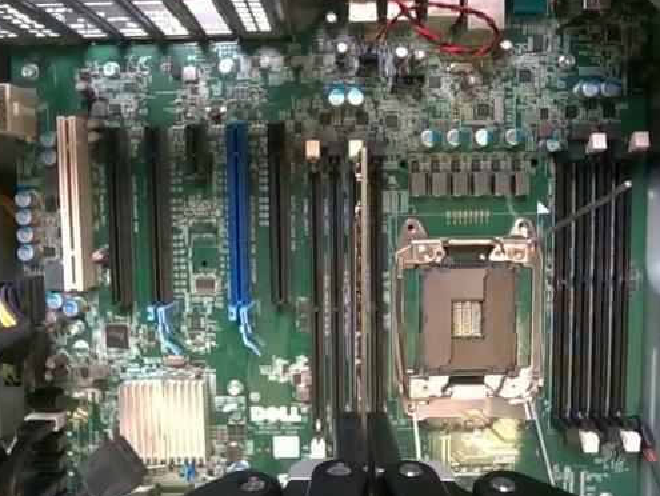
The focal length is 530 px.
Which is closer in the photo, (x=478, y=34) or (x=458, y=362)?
(x=478, y=34)

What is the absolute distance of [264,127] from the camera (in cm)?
26.5

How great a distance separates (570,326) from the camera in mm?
274

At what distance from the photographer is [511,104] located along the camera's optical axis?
0.263 m

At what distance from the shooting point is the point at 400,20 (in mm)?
246

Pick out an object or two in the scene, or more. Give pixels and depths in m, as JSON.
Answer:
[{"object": "socket", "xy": [468, 306], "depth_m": 0.272}, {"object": "ram", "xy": [360, 282], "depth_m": 0.267}]

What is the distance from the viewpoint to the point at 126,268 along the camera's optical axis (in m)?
0.266

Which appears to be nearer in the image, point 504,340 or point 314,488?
point 314,488

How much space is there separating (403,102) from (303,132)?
5.3 cm

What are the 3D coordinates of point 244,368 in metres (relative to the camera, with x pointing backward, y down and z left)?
(-0.277, 0.063, 0.045)

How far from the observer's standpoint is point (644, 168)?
266 millimetres

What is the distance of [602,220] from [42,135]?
0.284 m

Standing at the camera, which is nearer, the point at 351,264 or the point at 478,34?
the point at 478,34

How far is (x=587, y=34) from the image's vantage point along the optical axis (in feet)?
0.852

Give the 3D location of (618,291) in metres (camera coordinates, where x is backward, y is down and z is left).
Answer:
(-0.267, 0.022, -0.146)

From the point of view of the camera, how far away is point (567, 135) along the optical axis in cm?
26.4

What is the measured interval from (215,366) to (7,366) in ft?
0.313

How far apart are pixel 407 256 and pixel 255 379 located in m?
0.102
